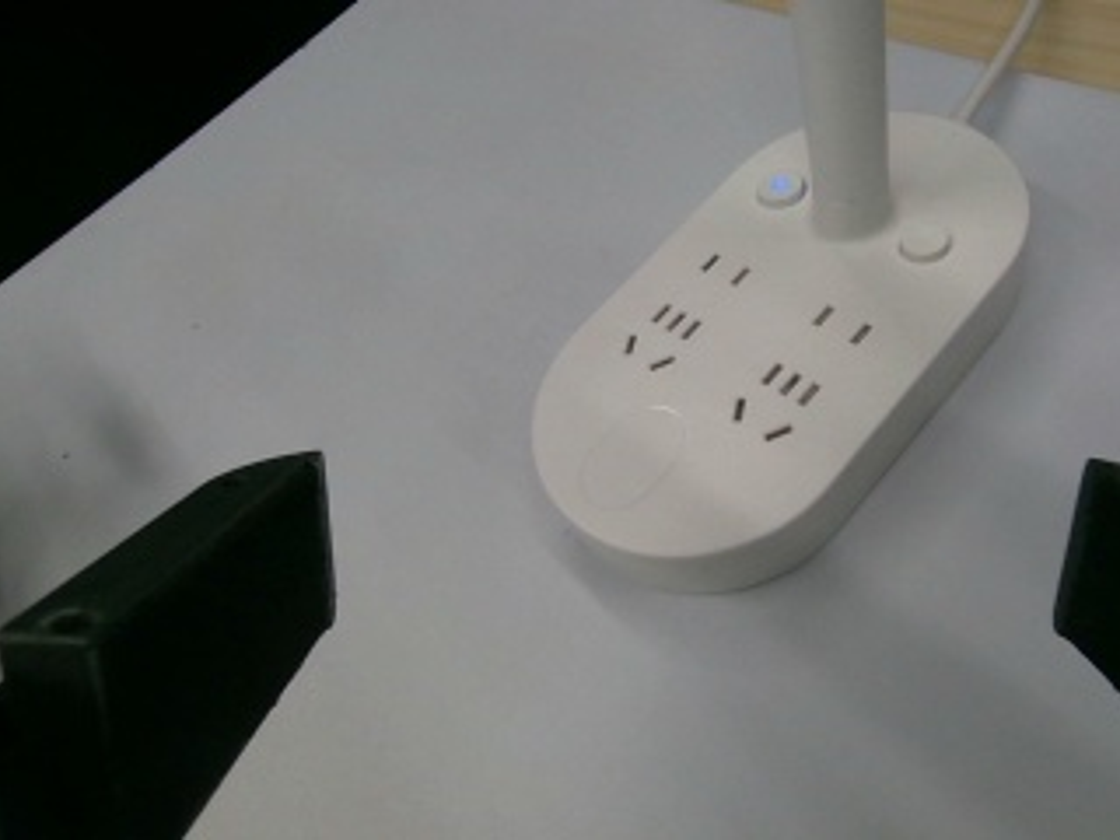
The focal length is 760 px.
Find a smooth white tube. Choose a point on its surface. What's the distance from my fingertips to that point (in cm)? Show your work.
Where the fingertips would meet: pixel (674, 464), depth: about 11.2 cm
Smooth white tube: pixel (859, 169), depth: about 21.1 cm
Ahead = object depth - fingertip depth = 21.1 - 11.2 = 9.9 cm
Right of the fingertips: about 5.9 cm
Down from the fingertips: about -7.6 cm
Total distance = sqrt(ahead^2 + right^2 + down^2) = sqrt(9.9^2 + 5.9^2 + (-7.6)^2) = 13.8 cm
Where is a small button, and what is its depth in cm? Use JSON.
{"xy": [782, 187], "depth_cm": 25.0}
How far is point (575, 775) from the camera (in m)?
0.206
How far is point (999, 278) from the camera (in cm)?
21.2
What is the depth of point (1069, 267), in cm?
24.0
